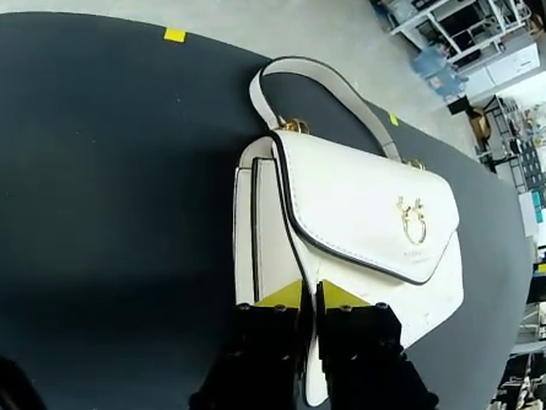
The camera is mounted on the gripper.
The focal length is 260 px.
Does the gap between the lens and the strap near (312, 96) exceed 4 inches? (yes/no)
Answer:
yes
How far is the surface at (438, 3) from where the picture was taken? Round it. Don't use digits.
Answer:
seventy-six inches
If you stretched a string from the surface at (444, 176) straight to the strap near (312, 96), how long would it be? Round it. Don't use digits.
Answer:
eleven inches
